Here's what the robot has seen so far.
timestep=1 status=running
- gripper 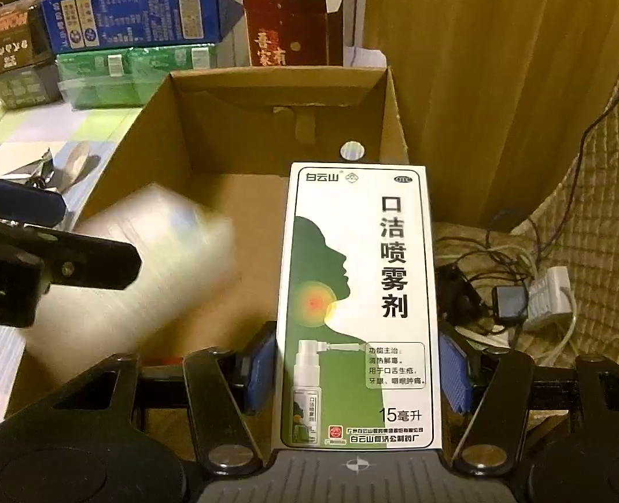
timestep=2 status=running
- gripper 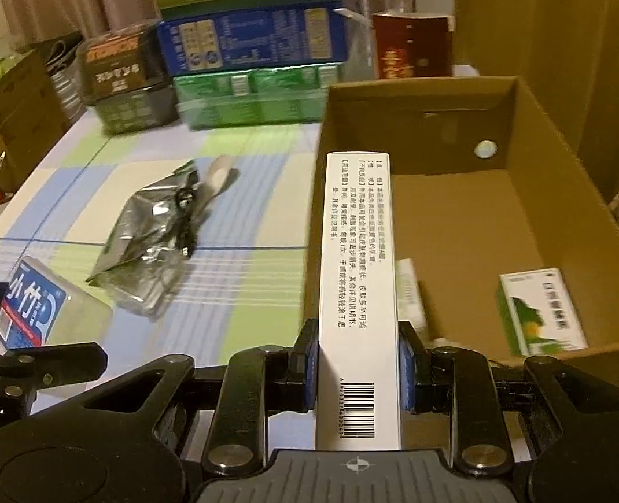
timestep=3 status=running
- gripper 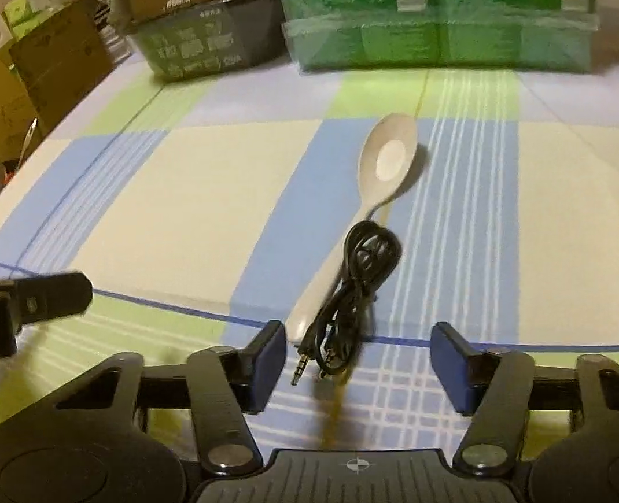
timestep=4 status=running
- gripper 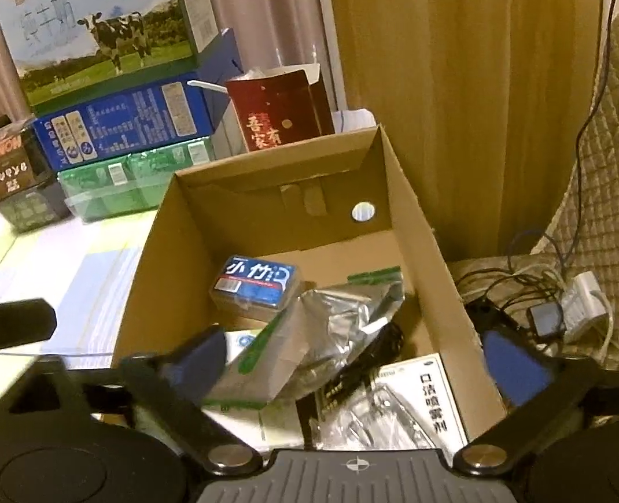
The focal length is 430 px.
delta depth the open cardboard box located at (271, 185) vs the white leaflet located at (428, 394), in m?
0.132 metres
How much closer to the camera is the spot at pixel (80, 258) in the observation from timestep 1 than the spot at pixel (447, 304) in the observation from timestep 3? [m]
0.067 metres
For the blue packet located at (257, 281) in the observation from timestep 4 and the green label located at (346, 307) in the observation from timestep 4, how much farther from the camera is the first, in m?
0.067 metres
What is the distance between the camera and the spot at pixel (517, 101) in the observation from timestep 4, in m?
0.702 metres
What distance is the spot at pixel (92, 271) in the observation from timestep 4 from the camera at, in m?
0.535 metres
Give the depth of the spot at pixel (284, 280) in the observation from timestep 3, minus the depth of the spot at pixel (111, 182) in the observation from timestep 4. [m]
-0.344 metres
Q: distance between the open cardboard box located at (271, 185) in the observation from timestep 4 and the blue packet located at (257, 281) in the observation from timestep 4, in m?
0.094 metres
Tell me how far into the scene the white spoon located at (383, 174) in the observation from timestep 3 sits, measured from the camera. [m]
0.252 metres
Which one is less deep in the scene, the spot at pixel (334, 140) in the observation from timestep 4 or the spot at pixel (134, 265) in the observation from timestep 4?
the spot at pixel (334, 140) in the observation from timestep 4
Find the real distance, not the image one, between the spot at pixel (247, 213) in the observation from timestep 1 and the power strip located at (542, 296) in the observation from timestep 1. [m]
0.465 metres
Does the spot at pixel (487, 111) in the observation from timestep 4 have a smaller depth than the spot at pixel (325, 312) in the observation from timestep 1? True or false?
false
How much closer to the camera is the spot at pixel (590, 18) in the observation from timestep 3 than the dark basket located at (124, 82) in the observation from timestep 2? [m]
0.372 metres
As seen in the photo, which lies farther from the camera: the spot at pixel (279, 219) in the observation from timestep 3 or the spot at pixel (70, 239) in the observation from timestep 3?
the spot at pixel (70, 239) in the observation from timestep 3
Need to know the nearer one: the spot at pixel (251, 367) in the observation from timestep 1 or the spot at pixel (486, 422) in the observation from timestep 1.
the spot at pixel (486, 422) in the observation from timestep 1
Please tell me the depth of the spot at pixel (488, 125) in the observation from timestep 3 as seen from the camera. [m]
0.270 metres
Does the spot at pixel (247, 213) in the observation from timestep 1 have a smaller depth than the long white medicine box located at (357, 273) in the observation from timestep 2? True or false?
false
